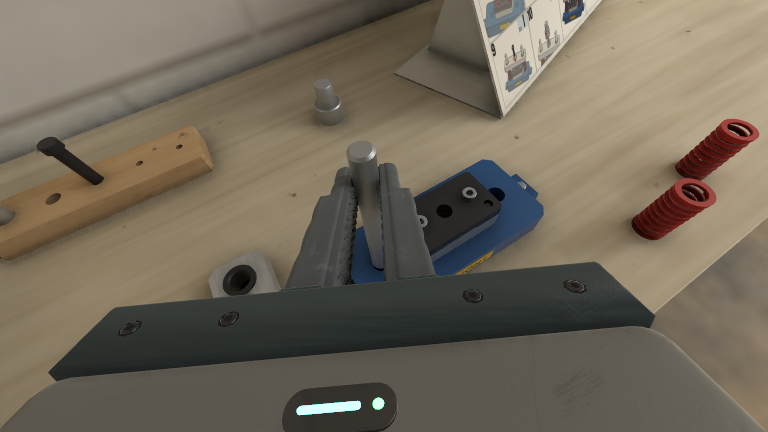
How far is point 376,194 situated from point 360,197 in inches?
0.40

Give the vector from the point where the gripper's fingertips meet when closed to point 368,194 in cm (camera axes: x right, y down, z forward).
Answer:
(0.1, 1.0, -2.4)

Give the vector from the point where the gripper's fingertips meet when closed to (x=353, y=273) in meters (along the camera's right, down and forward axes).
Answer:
(-0.018, 0.078, 0.083)

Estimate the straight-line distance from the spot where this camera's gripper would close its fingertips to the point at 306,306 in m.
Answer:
0.140

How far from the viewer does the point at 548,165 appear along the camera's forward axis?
38.1 centimetres

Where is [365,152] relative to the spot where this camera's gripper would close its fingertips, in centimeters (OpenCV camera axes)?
(0.1, -1.0, -4.7)

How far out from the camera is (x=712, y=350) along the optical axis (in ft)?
3.325

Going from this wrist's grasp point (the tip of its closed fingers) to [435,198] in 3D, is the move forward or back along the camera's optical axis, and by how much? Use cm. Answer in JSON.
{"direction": "forward", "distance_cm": 8.7}

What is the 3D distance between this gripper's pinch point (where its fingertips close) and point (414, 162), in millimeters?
202

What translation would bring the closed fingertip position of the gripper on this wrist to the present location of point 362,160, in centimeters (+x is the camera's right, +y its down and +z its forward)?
(-0.1, -0.6, -4.8)

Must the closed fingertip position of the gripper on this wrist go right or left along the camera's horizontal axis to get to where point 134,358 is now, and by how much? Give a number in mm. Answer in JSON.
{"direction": "left", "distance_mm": 43}

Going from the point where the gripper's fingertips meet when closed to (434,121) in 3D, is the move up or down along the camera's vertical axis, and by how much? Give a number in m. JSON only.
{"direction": "up", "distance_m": 0.112}

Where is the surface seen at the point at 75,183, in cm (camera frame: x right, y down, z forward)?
(-38.1, -4.0, 37.7)

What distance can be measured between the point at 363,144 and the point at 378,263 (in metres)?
0.137

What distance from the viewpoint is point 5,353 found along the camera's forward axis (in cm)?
30.1

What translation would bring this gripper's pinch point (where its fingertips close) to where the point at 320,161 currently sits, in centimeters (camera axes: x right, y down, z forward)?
(-7.4, -5.0, 20.2)

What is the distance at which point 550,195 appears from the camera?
0.357 m

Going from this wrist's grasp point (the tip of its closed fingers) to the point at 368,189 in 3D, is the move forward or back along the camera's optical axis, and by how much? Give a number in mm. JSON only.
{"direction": "back", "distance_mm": 28}

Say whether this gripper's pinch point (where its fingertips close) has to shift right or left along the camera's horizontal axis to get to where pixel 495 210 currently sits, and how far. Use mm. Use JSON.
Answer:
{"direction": "right", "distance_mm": 114}
